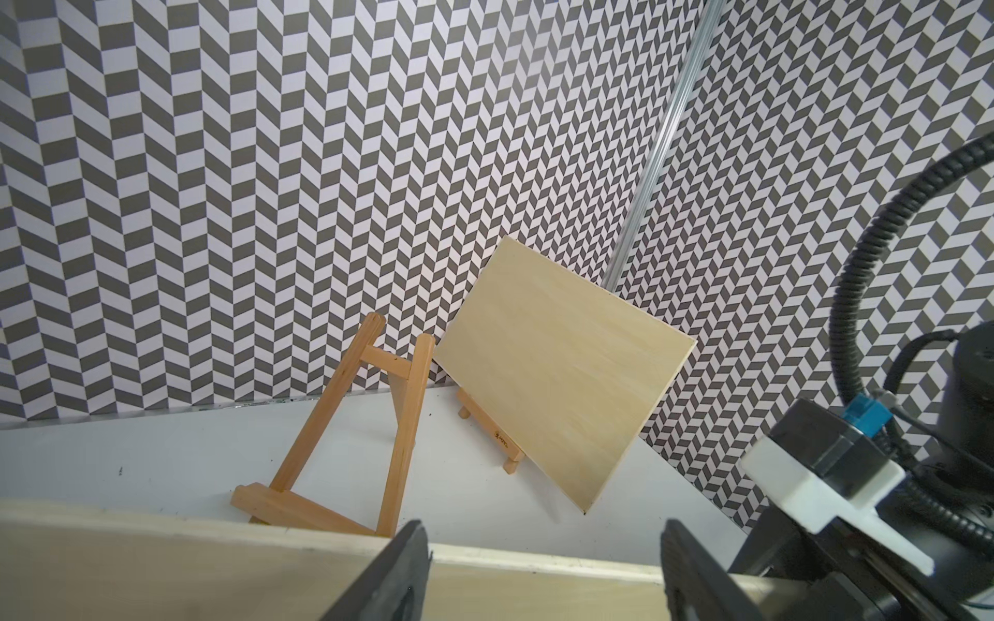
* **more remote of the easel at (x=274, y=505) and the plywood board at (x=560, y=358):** The plywood board.
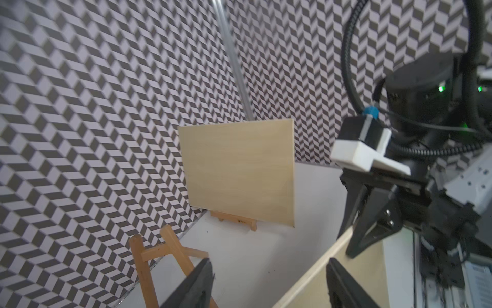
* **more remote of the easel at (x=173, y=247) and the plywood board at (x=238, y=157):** The plywood board.
